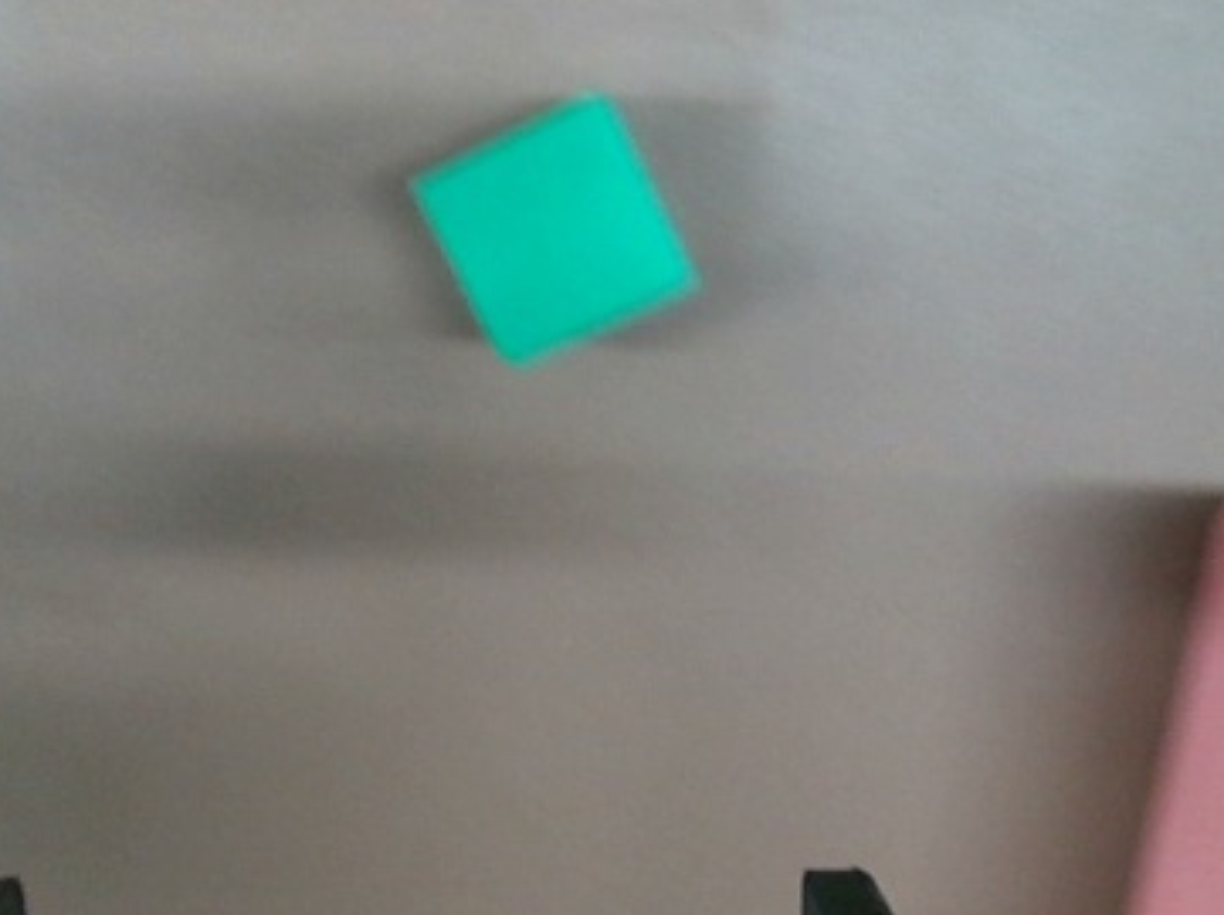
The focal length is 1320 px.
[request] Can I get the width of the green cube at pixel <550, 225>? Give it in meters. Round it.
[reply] I'd say 0.05 m.
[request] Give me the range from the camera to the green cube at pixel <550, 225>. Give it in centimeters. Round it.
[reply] The camera is 30 cm from the green cube at pixel <550, 225>.
